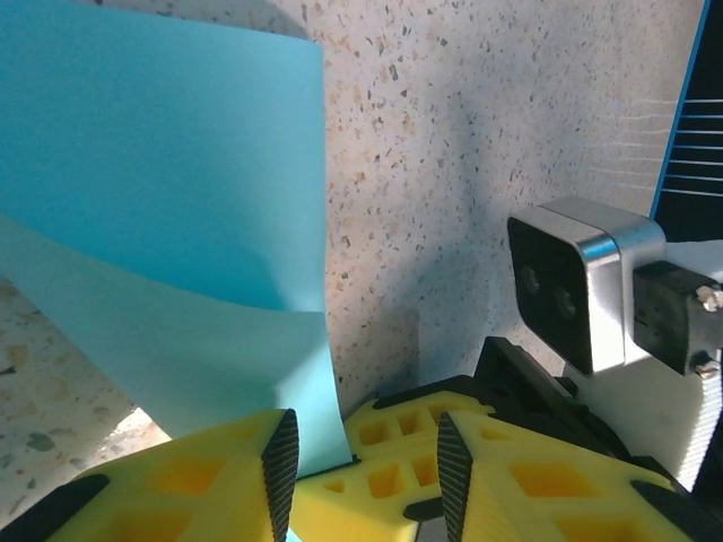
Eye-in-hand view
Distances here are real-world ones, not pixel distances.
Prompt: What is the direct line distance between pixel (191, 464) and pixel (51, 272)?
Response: Around 4.1 centimetres.

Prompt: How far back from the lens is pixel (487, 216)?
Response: Around 19.6 centimetres.

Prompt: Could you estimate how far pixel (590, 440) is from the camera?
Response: Around 12.5 centimetres.

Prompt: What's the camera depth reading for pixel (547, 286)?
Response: Around 12.8 centimetres.

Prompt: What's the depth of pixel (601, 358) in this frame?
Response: Around 11.6 centimetres.

